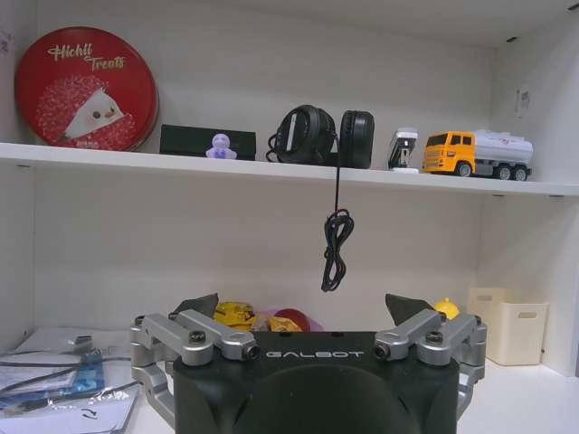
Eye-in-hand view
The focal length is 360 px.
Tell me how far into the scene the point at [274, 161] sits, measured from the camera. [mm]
723

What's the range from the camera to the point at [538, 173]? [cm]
69.7

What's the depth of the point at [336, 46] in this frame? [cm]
74.4

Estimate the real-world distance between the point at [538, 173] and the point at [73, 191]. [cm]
90.4

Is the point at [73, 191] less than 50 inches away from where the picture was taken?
yes

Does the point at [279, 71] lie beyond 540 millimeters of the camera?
yes

